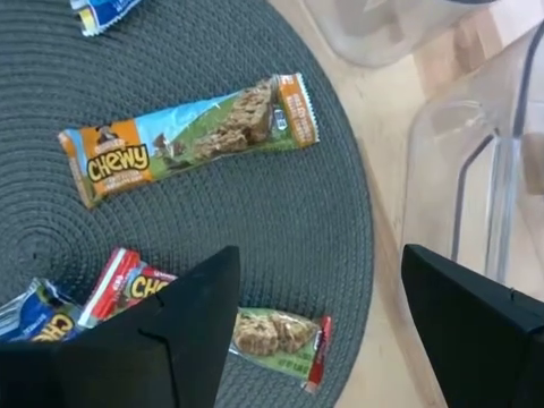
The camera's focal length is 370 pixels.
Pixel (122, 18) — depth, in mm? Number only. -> 202
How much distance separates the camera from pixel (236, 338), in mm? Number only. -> 192
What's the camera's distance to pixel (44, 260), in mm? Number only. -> 207
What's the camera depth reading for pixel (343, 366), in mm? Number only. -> 218
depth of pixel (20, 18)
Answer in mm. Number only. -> 200
